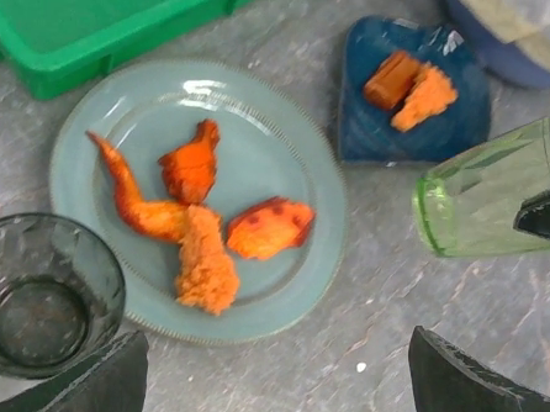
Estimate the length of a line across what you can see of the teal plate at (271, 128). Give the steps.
True size ≈ 21.9 cm
Opposite edges: (119, 73), (294, 324)
Apparent size = √((294 − 119)² + (324 − 73)²) = 306 px
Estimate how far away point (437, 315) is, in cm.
46.4
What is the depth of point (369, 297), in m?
0.440
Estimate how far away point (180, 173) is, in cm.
36.4
